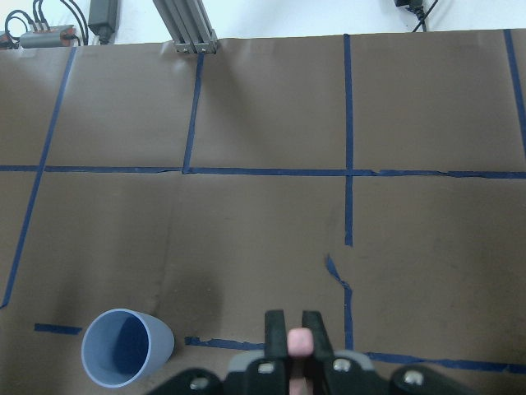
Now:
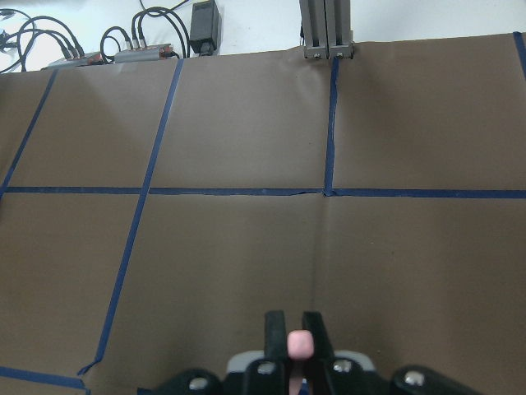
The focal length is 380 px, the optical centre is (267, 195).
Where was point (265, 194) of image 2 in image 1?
[137, 172]
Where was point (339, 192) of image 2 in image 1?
[193, 171]
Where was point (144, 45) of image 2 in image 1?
[46, 28]
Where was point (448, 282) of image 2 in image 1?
[262, 239]
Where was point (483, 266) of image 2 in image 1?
[288, 227]
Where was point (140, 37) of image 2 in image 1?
[42, 20]
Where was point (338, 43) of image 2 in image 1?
[200, 41]
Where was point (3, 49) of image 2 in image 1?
out of view
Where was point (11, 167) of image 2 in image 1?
out of view
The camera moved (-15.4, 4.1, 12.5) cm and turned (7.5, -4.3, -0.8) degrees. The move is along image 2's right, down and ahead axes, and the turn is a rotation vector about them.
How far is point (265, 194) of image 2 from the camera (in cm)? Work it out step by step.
In image 1: (137, 172)
Lens distortion: small
Without the rotation = (137, 172) rotated by (-7.5, 4.3, 0.8) degrees = (168, 220)
Parallax in x = 168 - 265 = -97 px
Pixels from centre = 168 - 267 = -99 px
Depth = (focal length * move right - pixels from centre * move ahead) / parallax = (380 * (-15.4) - (-99) * 12.5) / (-97) = (-5852 - (-1237.5)) / (-97) = -4614.5 / (-97) = 47.6 cm
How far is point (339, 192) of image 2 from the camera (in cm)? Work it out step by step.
In image 1: (193, 171)
Lens distortion: small
Without the rotation = (193, 171) rotated by (-7.5, 4.3, 0.8) degrees = (222, 220)
Parallax in x = 222 - 339 = -117 px
Pixels from centre = 222 - 267 = -45 px
Depth = (focal length * move right - pixels from centre * move ahead) / parallax = (380 * (-15.4) - (-45) * 12.5) / (-117) = (-5852 - (-562.5)) / (-117) = -5289.5 / (-117) = 45.2 cm
